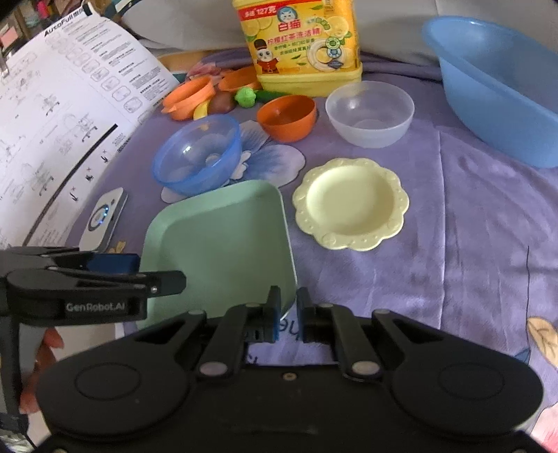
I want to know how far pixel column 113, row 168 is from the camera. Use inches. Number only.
14.1

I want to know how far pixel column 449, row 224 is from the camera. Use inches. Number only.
7.3

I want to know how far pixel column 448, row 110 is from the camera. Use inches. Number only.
10.1

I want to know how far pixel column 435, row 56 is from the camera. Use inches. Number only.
11.0

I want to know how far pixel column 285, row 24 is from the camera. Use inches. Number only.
9.3

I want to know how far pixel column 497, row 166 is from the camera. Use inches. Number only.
7.9

